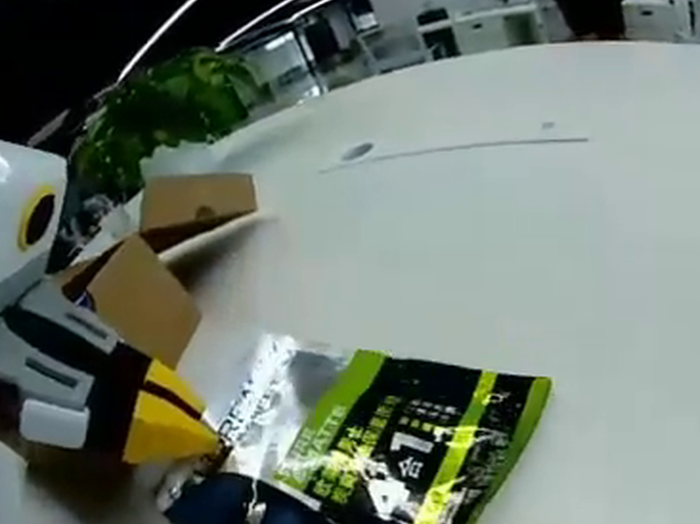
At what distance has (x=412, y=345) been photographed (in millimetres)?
184

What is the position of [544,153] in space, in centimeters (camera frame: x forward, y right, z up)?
(28.7, 14.6, 9.2)

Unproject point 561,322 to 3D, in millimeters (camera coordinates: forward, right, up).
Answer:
(154, 89, -24)

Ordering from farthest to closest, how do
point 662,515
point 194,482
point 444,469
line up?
point 194,482, point 444,469, point 662,515

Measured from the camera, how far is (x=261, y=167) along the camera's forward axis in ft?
2.139

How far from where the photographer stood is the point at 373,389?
0.164 metres

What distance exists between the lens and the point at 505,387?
136 millimetres

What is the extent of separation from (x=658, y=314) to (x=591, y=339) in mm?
34

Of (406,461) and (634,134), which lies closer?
(406,461)

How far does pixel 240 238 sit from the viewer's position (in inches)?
16.46

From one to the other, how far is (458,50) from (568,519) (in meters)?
3.339

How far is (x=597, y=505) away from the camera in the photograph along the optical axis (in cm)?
8.9

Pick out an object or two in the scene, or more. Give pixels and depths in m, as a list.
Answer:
- green plant [165, 131]: 0.640 m
- pouch [394, 442]: 0.139 m
- box [152, 299]: 0.276 m

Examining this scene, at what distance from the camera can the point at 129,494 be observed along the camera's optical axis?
196mm

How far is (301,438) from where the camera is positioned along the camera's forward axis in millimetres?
160

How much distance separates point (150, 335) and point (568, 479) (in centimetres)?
27.3

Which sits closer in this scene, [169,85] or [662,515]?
[662,515]

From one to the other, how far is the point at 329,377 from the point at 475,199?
0.525 ft
